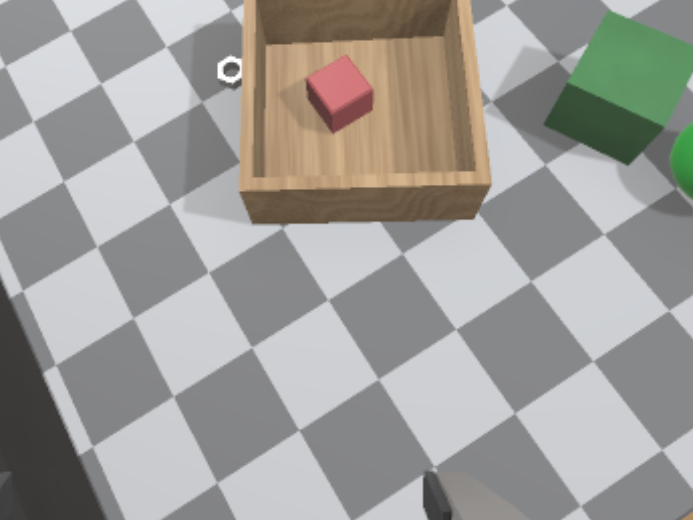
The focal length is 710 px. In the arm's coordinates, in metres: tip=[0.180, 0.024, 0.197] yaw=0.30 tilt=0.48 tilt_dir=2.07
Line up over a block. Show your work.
Block: at (339, 93)
Spot straight below the gripper: (302, 471)
Gap right in the image: about 0.030 m
Gap up in the image: about 0.220 m
Image right, in the arm's axes = (cos(yaw), sin(yaw)) = (cos(0.30), sin(0.30)) = (0.955, 0.296)
Image up, in the arm's axes = (-sin(yaw), cos(yaw)) = (-0.296, 0.955)
Move = gap right * image right + gap up * image up = 0.030 * (0.955, 0.296) + 0.220 * (-0.296, 0.955) = (-0.036, 0.219) m
Goal = tip + move = (0.180, 0.024) + (-0.036, 0.219) = (0.144, 0.243) m
Length of the move = sqrt((-0.036)^2 + 0.219^2) = 0.222 m
Lined up already (within 0.02 m)? 0.222 >= 0.02, so no
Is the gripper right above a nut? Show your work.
Nut: at (224, 69)
Spot straight below the gripper: (302, 471)
Gap right in the image: about -0.048 m
Gap up in the image: about 0.260 m
Image right, in the arm's axes = (cos(yaw), sin(yaw)) = (cos(0.30), sin(0.30)) = (0.955, 0.296)
Image up, in the arm's axes = (-sin(yaw), cos(yaw)) = (-0.296, 0.955)
Move = gap right * image right + gap up * image up = -0.048 * (0.955, 0.296) + 0.260 * (-0.296, 0.955) = (-0.123, 0.234) m
Goal = tip + move = (0.180, 0.024) + (-0.123, 0.234) = (0.057, 0.258) m
Length of the move = sqrt((-0.123)^2 + 0.234^2) = 0.264 m
Lined up (within 0.02 m)? 0.264 >= 0.02, so no
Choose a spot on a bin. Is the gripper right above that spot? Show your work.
Bin: at (401, 123)
Spot straight below the gripper: (302, 471)
Gap right in the image: about 0.072 m
Gap up in the image: about 0.211 m
Image right, in the arm's axes = (cos(yaw), sin(yaw)) = (cos(0.30), sin(0.30)) = (0.955, 0.296)
Image up, in the arm's axes = (-sin(yaw), cos(yaw)) = (-0.296, 0.955)
Move = gap right * image right + gap up * image up = 0.072 * (0.955, 0.296) + 0.211 * (-0.296, 0.955) = (0.006, 0.223) m
Goal = tip + move = (0.180, 0.024) + (0.006, 0.223) = (0.186, 0.247) m
Length of the move = sqrt(0.006^2 + 0.223^2) = 0.223 m
Lined up (within 0.02 m)? 0.223 >= 0.02, so no
